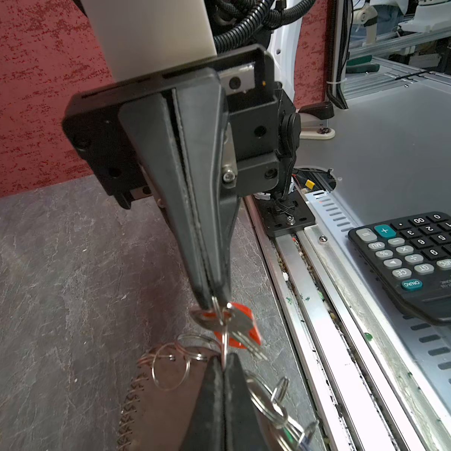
- Which way to the blue key at 385,230 from the tool tip, left or right? Use a full sentence.
- Aligning the TCP with the blue key at 385,230 requires a shift to the right.
- Along the gripper's forward direction, how far do the fingertips have left to the calculator? Use a full sentence.
- Moving straight along its axis, the tool tip reaches the level of the calculator after 124 millimeters.
- which way to nudge the arm for the calculator, left or right
Use a full sentence.
- With respect to the fingers, the calculator is located on the right.
- Would a 400 millimeters advance of the TCP along its approach vector fall short of the blue key at 385,230?
- nope
